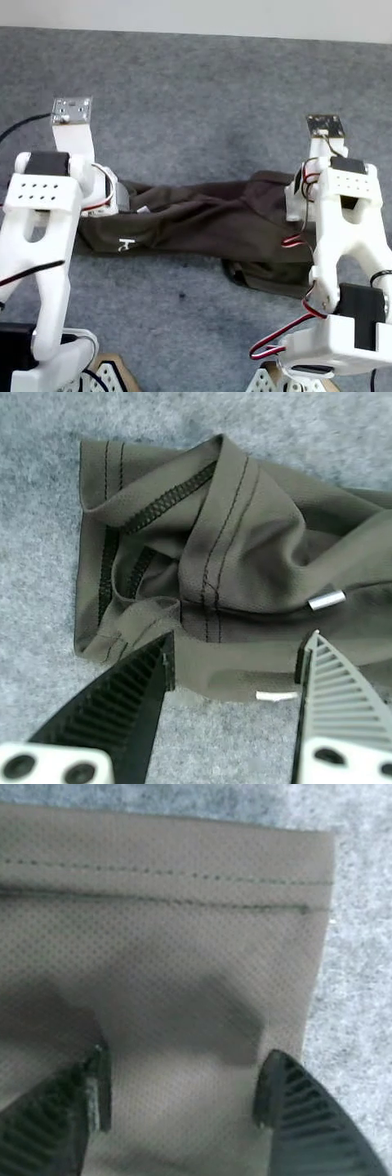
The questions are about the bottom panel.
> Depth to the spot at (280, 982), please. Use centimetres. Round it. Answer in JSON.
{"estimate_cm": 13}
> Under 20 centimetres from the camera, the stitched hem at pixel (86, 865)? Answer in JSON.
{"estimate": true}
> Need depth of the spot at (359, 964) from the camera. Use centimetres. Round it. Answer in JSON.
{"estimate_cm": 15}
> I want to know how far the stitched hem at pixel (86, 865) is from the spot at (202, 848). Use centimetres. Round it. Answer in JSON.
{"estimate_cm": 3}
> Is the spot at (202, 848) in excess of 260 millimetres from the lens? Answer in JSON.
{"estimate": false}
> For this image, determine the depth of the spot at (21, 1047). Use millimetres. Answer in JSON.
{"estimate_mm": 118}
